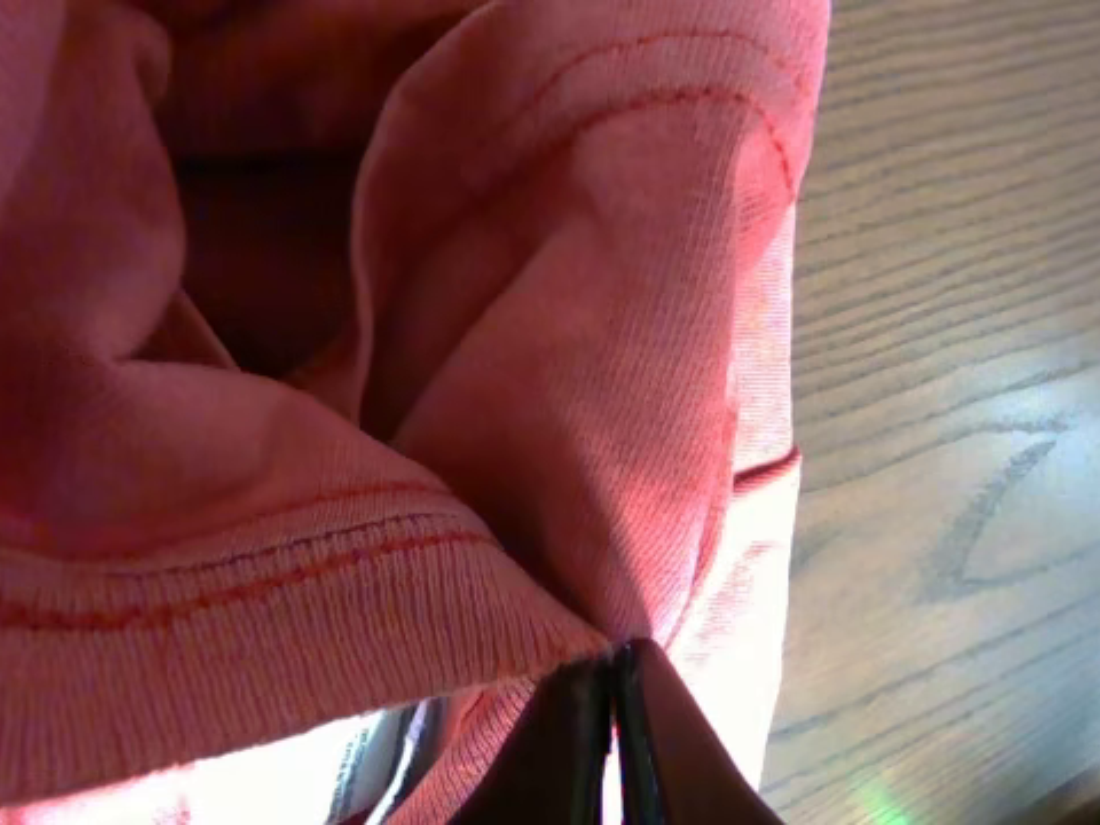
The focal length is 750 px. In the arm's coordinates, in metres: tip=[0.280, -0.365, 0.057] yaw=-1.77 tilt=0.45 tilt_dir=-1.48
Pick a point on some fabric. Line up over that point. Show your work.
Fabric: at (335, 450)
Spot straight below the gripper: (476, 484)
Offset right in the picture ≈ -0.028 m
Offset up in the picture ≈ 0.027 m
Picture right, in the arm's axes = (cos(yaw), sin(yaw)) = (cos(-1.77), sin(-1.77)) = (-0.198, -0.980)
Picture up, in the arm's axes = (-sin(yaw), cos(yaw)) = (0.980, -0.198)
Move = offset right × picture right + offset up × picture up = -0.028 × (-0.198, -0.980) + 0.027 × (0.980, -0.198) = (0.032, 0.022) m
Target = tip + move = (0.280, -0.365) + (0.032, 0.022) = (0.312, -0.343) m
Length of the move = √(0.032² + 0.022²) = 0.039 m
Already lined up (within 0.02 m)? 0.039 ≥ 0.02, so no
